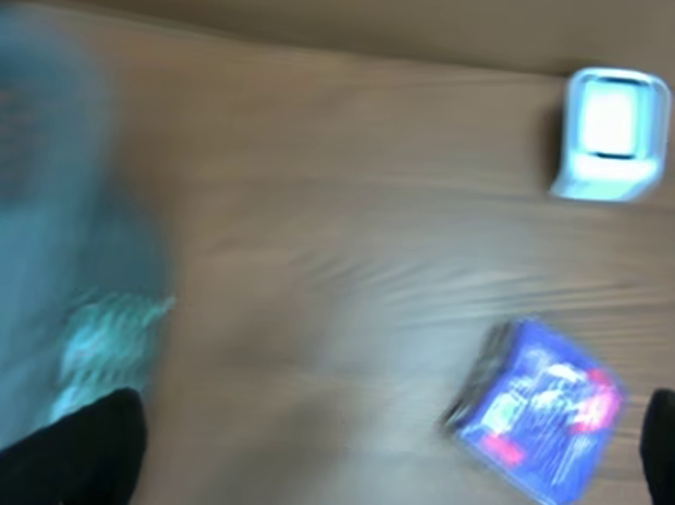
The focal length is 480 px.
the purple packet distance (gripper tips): 38.0cm.
